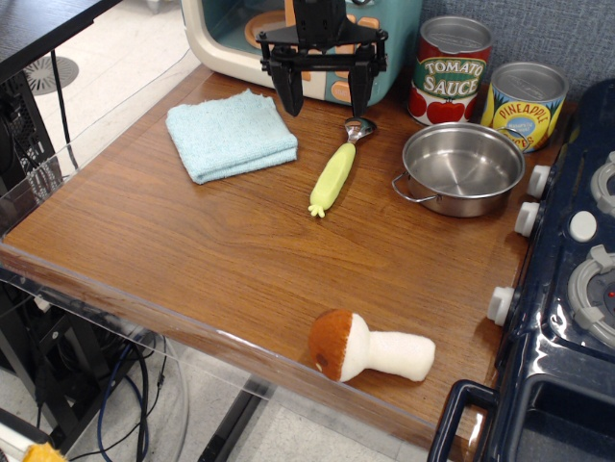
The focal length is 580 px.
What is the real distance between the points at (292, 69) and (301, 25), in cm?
4.4
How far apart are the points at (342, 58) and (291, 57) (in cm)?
4.2
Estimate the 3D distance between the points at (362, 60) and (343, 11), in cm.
4.6
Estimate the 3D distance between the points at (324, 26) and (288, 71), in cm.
5.1
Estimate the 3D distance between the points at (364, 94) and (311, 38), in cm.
6.0
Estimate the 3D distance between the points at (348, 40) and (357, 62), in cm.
1.7
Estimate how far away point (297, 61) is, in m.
0.465
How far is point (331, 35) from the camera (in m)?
0.434
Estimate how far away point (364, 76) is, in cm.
44.9
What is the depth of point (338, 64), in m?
0.457
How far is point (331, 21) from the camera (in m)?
0.427
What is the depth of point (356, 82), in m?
0.454
